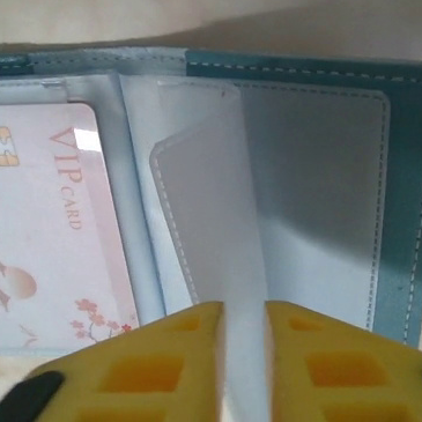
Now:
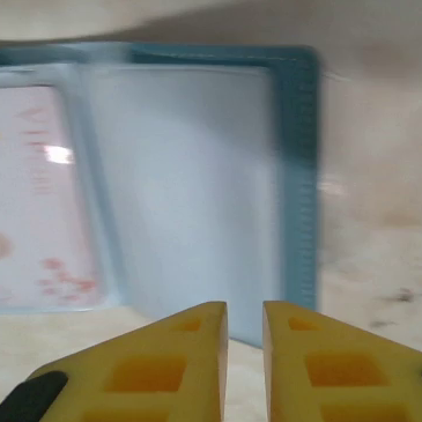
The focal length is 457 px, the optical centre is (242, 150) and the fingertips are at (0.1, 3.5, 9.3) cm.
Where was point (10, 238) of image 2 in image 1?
[38, 277]
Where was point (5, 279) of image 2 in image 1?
[32, 320]
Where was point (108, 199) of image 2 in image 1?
[152, 237]
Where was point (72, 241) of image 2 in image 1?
[109, 281]
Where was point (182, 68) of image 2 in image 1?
[256, 84]
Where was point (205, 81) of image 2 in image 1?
[285, 101]
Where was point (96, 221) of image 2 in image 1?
[138, 260]
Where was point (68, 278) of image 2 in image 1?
[105, 320]
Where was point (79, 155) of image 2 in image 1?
[118, 185]
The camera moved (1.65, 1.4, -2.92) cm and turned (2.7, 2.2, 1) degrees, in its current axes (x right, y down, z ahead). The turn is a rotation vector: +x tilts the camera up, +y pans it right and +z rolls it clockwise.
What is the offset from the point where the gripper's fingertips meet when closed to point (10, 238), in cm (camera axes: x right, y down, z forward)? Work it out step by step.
Same point in image 1: (38, 277)
Lens distortion: small
Without the rotation = (38, 277) rotated by (-2.7, -2.2, -1) degrees = (16, 307)
Disparity in y = 307 − 238 = 69 px
Pixels from centre = 307 − 150 = 157 px
Depth = (focal length × move down − pixels from centre × move ahead) ÷ disparity = (457 × 1.4 − 157 × (-2.92)) ÷ 69 = (639.8 − (-458.44)) ÷ 69 = 1098.24 ÷ 69 = 15.9 cm
Right of the camera = (x − centre x) × depth ÷ focal length = (10 − 242) × 15.9 ÷ 457 = -8.1 cm
Down from the camera = (y − centre y) × depth ÷ focal length = (238 − 150) × 15.9 ÷ 457 = 3.1 cm
From the fingertips = (right, down, depth) − fingertips = (-8.1, 3.1, 15.9) − (0.1, 3.5, 9.3) = (-8.2, -0.4, 6.6) cm
Would the fingertips close on that exact spot? no
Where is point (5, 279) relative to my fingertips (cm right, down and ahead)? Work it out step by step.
Same point in image 1: (32, 320)
Lens distortion: small
Without the rotation = (32, 320) rotated by (-2.7, -2.2, -1) degrees = (9, 352)
Disparity in y = 352 − 279 = 73 px
Pixels from centre = 352 − 150 = 202 px
Depth = (focal length × move down − pixels from centre × move ahead) ÷ disparity = (457 × 1.4 − 202 × (-2.92)) ÷ 73 = (639.8 − (-589.84)) ÷ 73 = 1229.64 ÷ 73 = 16.8 cm
Right of the camera ≈ -8.9 cm
Down from the camera ≈ 4.8 cm
From the fingertips = (right, down, depth) − fingertips = (-8.9, 4.8, 16.8) − (0.1, 3.5, 9.3) = (-9.0, 1.3, 7.5) cm
Would the fingertips close on that exact spot? no
